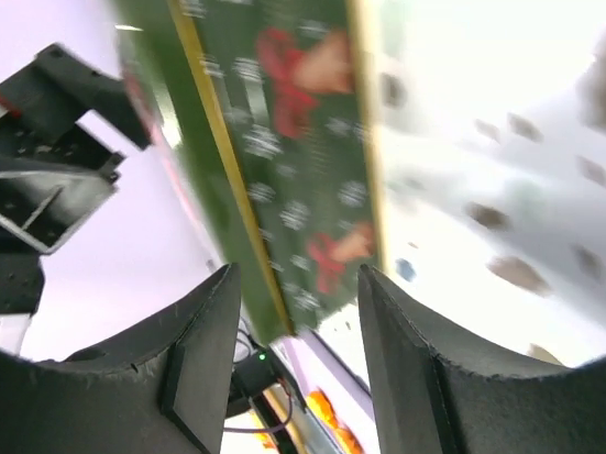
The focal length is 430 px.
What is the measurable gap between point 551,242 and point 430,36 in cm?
6.6

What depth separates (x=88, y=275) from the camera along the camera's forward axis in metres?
0.82

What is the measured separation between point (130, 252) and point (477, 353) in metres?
0.85

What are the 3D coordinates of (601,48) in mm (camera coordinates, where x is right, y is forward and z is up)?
(59, 84, 35)

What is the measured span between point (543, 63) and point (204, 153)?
10.1 cm

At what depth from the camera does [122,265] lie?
846mm

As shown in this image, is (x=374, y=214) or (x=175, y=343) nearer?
(x=175, y=343)

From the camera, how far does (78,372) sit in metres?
0.04

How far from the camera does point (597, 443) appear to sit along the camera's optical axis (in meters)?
0.04

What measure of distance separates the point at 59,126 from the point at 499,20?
1.005 ft

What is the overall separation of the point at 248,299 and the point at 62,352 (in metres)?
0.82

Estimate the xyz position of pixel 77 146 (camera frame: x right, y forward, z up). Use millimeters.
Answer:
(-171, 324, 61)

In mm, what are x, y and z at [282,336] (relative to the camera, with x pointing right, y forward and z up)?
(-10, 214, -54)

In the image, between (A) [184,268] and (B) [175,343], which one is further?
(A) [184,268]

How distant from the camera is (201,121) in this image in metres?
0.14

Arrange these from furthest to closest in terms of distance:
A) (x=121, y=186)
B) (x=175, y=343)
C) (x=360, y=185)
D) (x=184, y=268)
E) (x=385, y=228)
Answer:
(x=184, y=268) > (x=121, y=186) > (x=385, y=228) > (x=360, y=185) > (x=175, y=343)

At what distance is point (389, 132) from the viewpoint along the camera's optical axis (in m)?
0.16

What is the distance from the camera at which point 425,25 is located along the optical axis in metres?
0.12

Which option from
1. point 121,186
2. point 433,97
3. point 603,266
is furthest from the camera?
point 121,186

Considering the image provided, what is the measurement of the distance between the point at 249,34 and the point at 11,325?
414 mm

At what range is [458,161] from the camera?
5.29 inches

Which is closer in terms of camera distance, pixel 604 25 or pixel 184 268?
pixel 604 25

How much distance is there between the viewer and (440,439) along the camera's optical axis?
0.208 ft
